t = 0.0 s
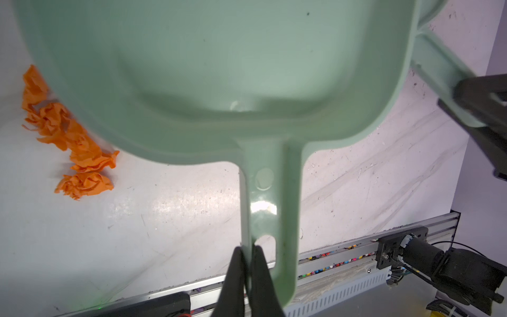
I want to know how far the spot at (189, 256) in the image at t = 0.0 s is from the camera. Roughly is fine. 0.22 m
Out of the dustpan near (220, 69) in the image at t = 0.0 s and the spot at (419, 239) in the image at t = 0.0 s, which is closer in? the dustpan near (220, 69) in the image at t = 0.0 s
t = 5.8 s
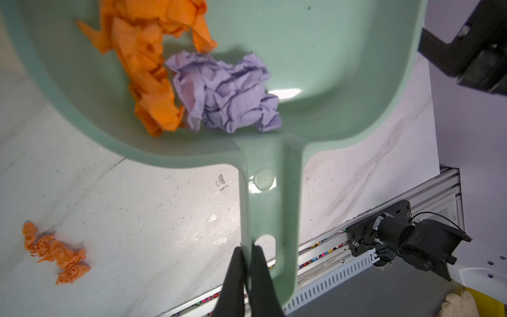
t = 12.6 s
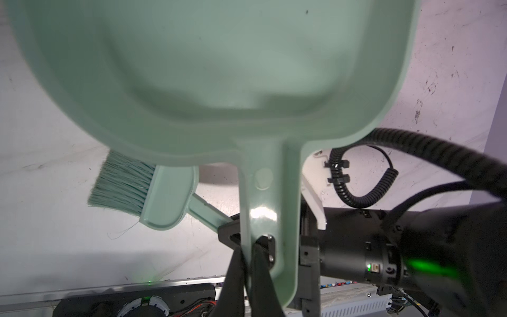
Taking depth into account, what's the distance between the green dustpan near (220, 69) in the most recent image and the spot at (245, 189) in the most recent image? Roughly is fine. 0.06 m
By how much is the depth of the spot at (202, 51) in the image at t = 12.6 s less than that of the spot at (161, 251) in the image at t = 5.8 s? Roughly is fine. 0.23 m
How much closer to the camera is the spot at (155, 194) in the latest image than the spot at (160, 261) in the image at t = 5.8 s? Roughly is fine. 0.14 m
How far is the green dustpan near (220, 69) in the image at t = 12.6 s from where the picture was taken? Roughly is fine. 0.09 m
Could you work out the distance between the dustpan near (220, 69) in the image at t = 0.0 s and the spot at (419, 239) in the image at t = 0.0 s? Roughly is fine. 0.58 m
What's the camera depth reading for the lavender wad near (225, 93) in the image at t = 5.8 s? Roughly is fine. 0.08 m
